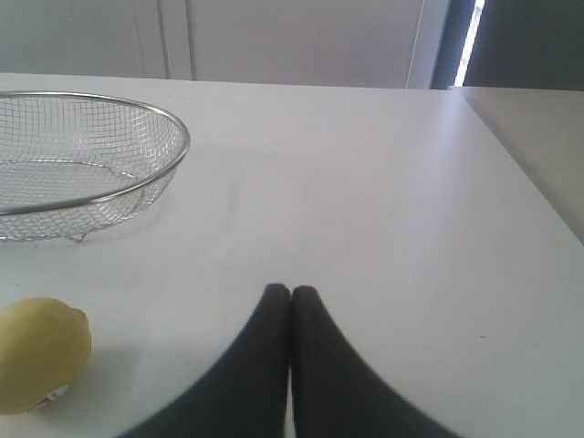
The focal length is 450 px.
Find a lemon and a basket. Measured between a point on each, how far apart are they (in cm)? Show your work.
Lemon: pixel (46, 338), depth ~ 24.3 cm
Basket: pixel (88, 160), depth ~ 48.4 cm
Difference in the image plane ~ 14.5 cm
Depth difference = 48.4 - 24.3 = 24.1 cm
Straight-line distance = sqrt(difference in the image plane**2 + depth difference**2) = sqrt(14.5**2 + 24.1**2) = 28.1 cm
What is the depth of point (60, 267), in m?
0.358
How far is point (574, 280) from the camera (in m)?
0.353
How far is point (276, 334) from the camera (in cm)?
8.9
